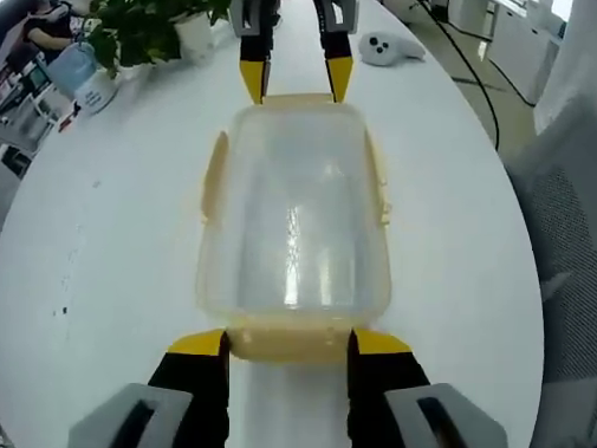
closest to cam between the white tabletop at pixel (104, 237) and the point at (471, 52)?
=> the white tabletop at pixel (104, 237)
In terms of depth, which comes first from the camera: the point at (458, 298) or the point at (254, 4)?
=> the point at (254, 4)
Camera distance of the point at (395, 222)?
=> roughly 225 millimetres
Determine whether the point at (183, 253) is positioned farther from the camera than the point at (159, 183). Yes or no?
=> no
Depth to the point at (338, 306), please.
=> roughly 182 millimetres
